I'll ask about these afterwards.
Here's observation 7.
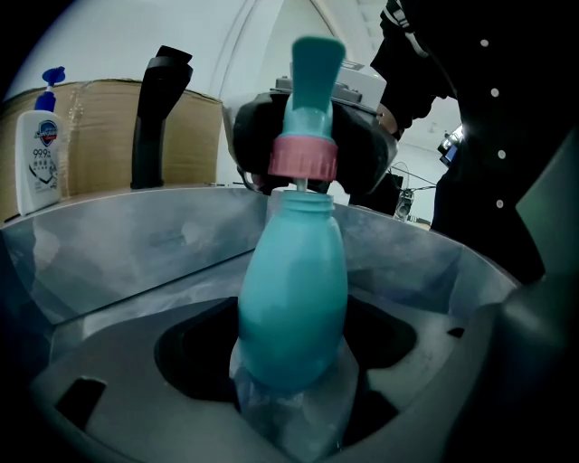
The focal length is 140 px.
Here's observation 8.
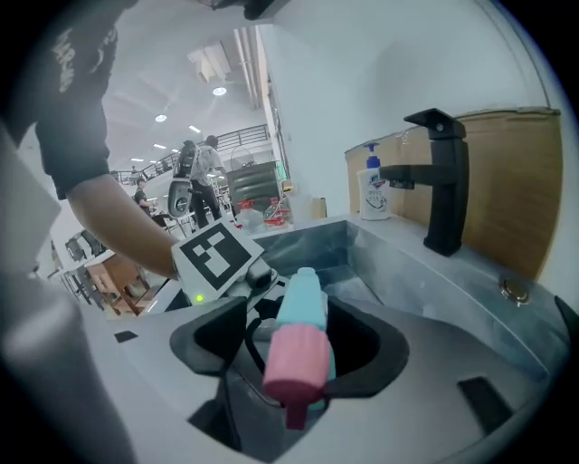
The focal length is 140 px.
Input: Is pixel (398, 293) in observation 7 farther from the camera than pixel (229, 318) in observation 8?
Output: yes
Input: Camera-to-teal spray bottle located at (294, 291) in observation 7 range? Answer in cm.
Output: approx. 5.5cm
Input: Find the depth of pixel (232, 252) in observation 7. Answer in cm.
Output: approx. 24.7cm
